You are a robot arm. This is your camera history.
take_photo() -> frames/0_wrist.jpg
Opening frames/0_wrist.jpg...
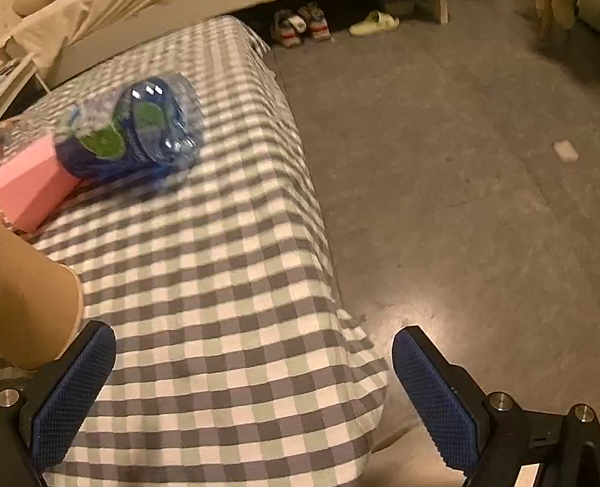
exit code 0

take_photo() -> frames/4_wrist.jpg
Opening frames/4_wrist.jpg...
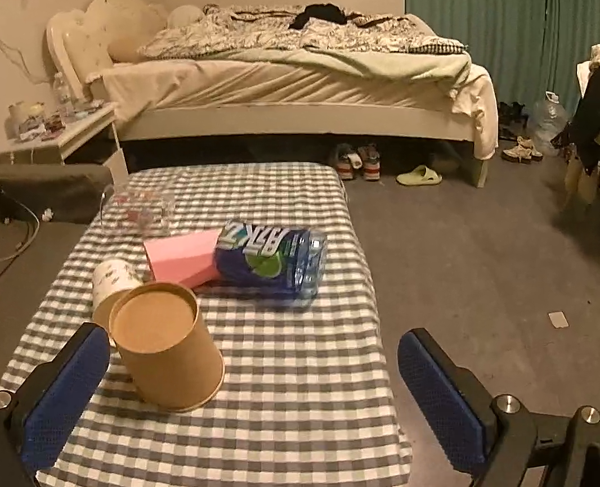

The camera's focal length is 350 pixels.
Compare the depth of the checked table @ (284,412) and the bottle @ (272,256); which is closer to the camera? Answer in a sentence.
The nearer one is the checked table.
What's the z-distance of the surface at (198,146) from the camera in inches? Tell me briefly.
Close to 71.6 inches.
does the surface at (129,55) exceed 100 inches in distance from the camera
Nope
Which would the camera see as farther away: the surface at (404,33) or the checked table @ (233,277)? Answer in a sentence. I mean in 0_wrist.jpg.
The more distant is the surface at (404,33).
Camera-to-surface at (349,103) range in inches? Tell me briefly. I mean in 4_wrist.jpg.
55.7 inches from the camera.
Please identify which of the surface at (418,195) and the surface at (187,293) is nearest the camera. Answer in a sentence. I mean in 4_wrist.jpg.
The surface at (187,293) sits closer.
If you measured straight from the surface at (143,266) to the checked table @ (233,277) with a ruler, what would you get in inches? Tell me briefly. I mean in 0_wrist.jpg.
Somewhere around 2.5 inches.
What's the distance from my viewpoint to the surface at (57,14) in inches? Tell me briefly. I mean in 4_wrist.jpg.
Close to 42.2 inches.
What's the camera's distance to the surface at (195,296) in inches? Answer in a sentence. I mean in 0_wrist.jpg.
The surface at (195,296) sits about 7.3 inches away.
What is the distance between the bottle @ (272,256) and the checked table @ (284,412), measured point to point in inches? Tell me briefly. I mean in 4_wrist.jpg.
Straight line: 5.9 inches.
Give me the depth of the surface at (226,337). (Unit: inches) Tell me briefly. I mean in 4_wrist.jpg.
Depth: 13.1 inches.
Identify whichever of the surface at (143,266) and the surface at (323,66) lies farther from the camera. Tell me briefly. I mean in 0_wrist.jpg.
Looks like the surface at (323,66).
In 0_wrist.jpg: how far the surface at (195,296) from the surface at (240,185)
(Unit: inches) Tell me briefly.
~3.2 inches
